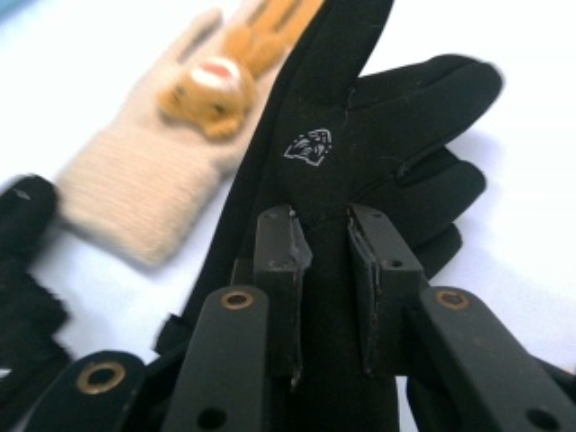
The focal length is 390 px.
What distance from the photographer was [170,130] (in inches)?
7.27

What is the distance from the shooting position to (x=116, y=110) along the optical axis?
22.2 cm

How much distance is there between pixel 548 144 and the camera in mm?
177

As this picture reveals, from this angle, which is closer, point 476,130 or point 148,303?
point 148,303

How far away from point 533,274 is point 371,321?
0.352ft

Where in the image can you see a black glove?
(373, 116)

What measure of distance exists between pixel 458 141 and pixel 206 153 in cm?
11.7

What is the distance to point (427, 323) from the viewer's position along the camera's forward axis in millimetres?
65

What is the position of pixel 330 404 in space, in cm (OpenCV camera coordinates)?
(0.8, 3.6, 7.4)

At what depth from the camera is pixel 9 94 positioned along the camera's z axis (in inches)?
9.42

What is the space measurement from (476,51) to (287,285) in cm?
20.2

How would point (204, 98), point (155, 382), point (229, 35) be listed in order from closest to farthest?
point (155, 382) < point (204, 98) < point (229, 35)

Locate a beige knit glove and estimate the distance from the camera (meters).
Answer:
[155,177], 0.169 meters

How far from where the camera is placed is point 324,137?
9.9 cm

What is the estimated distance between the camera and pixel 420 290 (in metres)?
0.073

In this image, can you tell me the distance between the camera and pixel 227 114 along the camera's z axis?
180 mm

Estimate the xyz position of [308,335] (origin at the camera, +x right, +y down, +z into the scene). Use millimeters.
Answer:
(4, 24, 79)

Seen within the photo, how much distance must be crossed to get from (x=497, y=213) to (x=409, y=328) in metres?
0.114

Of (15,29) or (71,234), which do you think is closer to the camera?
(71,234)
